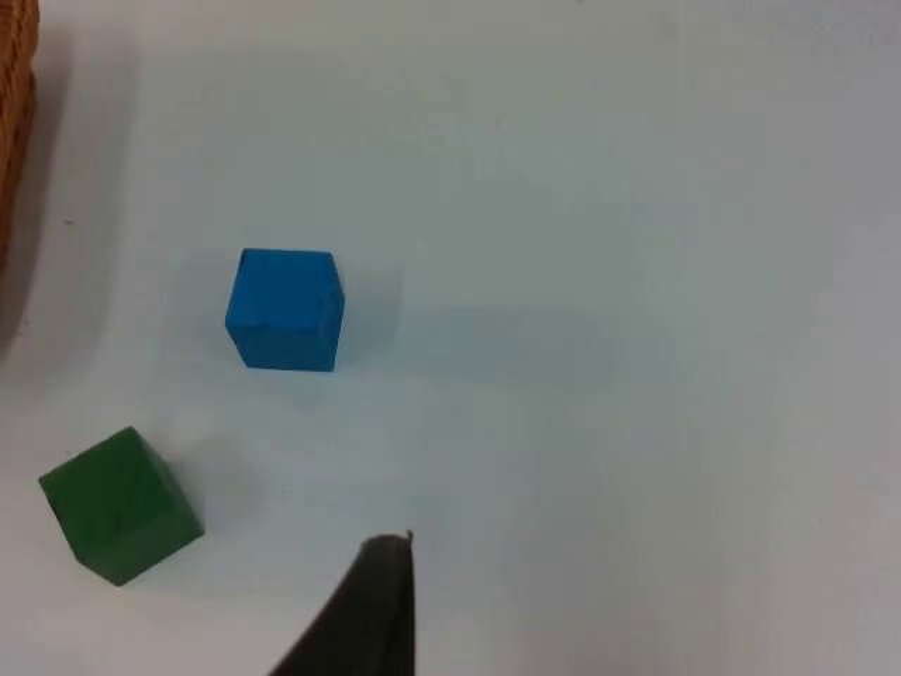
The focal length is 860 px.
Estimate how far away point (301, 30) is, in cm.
61.6
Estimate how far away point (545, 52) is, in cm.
59.7
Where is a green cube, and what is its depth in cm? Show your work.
Pixel: (117, 500)
Opposite edges: (85, 452), (153, 564)
Size in pixels = √((153 - 85)² + (564 - 452)²) = 131 px
Real size ≈ 6.6 cm
Distance from the camera = focal length × real size / size in pixels = 860 × 6.6 / 131 = 43.3 cm
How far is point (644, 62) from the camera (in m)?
0.59
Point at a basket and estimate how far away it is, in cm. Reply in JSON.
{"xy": [23, 52], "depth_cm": 52.9}
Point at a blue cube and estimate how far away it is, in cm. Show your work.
Pixel: (286, 309)
Opposite edges: (282, 369), (288, 251)
Size in pixels = √((288 - 282)² + (369 - 251)²) = 118 px
Real size ≈ 6.7 cm
Distance from the camera = focal length × real size / size in pixels = 860 × 6.7 / 118 = 48.8 cm
